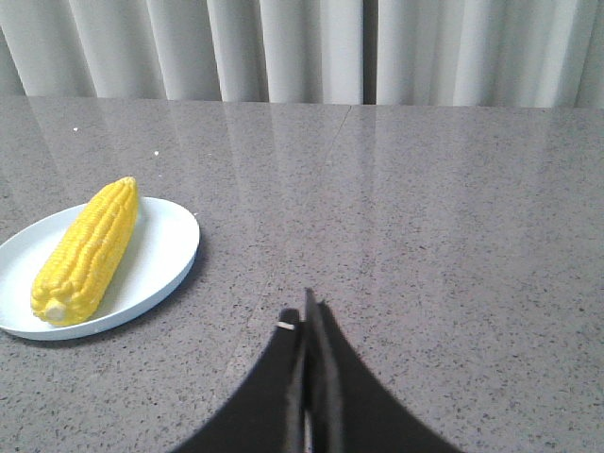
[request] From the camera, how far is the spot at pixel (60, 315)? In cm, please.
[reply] 34 centimetres or so.
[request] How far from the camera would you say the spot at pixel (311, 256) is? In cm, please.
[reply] 41 centimetres from the camera.
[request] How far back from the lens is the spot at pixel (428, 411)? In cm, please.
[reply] Approximately 28 centimetres.
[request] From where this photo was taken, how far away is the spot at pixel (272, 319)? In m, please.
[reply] Somewhere near 0.35 metres.
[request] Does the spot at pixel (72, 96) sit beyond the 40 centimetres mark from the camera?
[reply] Yep.
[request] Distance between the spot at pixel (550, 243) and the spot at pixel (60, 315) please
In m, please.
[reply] Somewhere around 0.40 metres.
